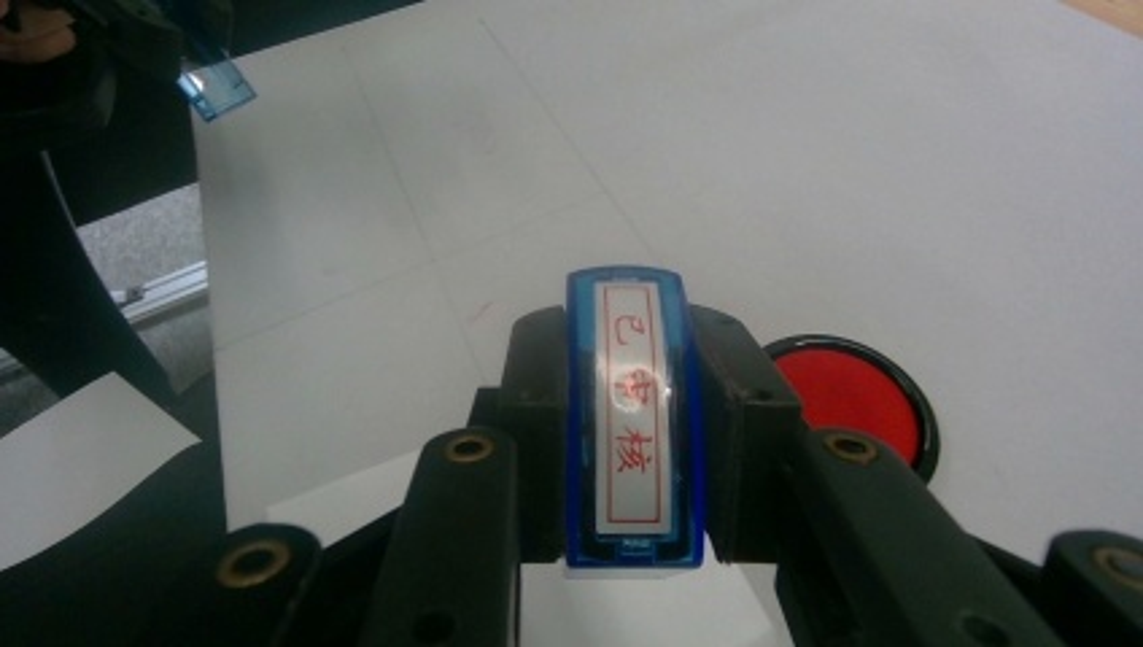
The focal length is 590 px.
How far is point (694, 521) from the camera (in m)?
0.08
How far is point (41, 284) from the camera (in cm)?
34.4
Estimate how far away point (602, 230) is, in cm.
27.9
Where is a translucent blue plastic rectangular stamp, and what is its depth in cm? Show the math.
Pixel: (632, 411)
Endpoints: (634, 268), (634, 567)
Size in the image = 567 - 268 = 299 px
Real size: about 4.6 cm
Distance from the camera = focal length * real size / size in the image = 590 * 4.6 / 299 = 9.1 cm
